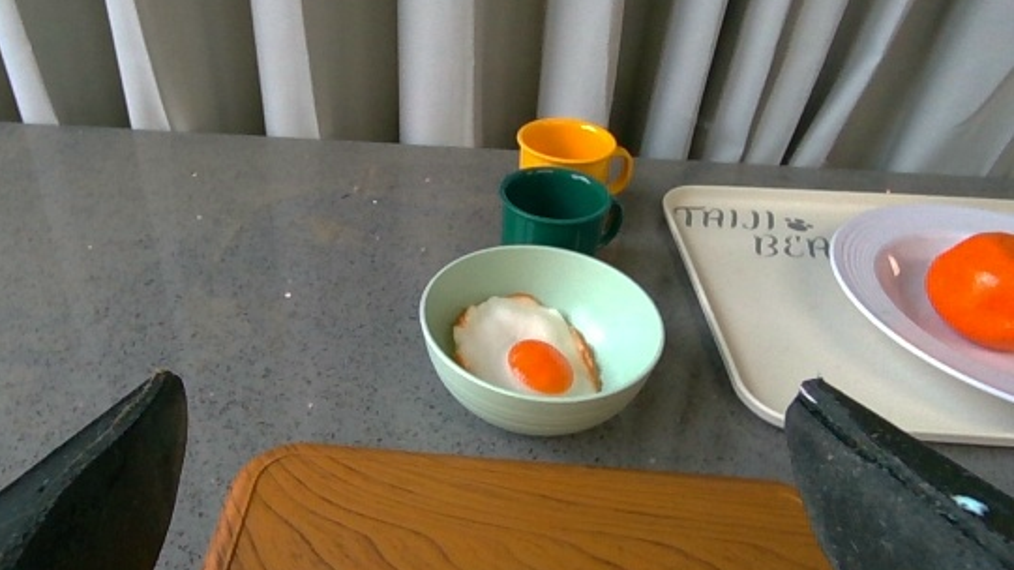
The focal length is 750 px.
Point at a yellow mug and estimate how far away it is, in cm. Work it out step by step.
Location: (574, 145)
Edge pixels: (517, 135), (633, 165)
Span in pixels = sqrt((633 - 517)**2 + (165 - 135)**2) = 120 px
Actual span ~ 9.7 cm
Distance from the camera = focal length * actual span / span in pixels = 750 * 9.7 / 120 = 60.6 cm
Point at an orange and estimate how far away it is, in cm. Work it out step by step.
Location: (969, 276)
Edge pixels: (969, 237), (969, 338)
Span in pixels = 338 - 237 = 101 px
Actual span ~ 6.3 cm
Distance from the camera = focal length * actual span / span in pixels = 750 * 6.3 / 101 = 46.8 cm
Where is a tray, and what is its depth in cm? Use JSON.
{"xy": [754, 244], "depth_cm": 57.0}
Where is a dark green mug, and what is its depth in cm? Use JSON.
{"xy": [570, 203], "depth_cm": 52.7}
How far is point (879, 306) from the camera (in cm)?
47.2
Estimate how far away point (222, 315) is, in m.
0.49
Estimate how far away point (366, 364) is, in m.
0.45
